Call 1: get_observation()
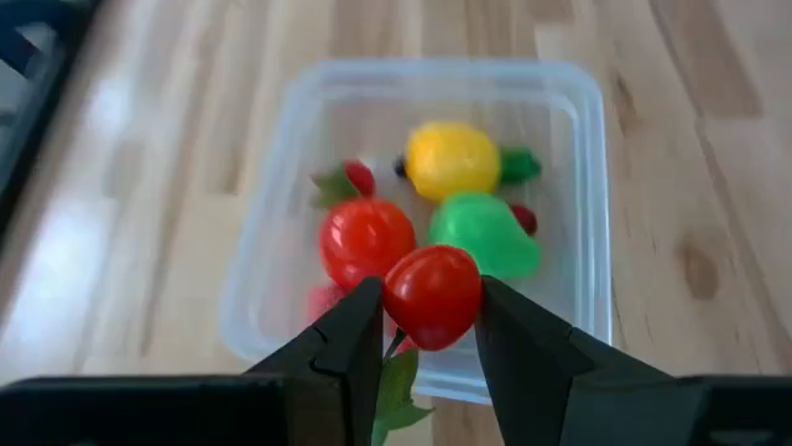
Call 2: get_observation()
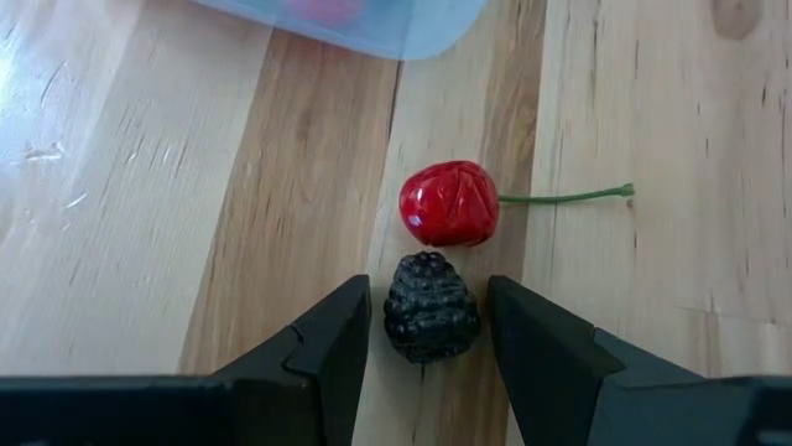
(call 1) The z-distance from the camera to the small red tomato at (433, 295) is 9.3 centimetres.
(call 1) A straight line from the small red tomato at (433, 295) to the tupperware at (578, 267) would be 17.3 centimetres long.
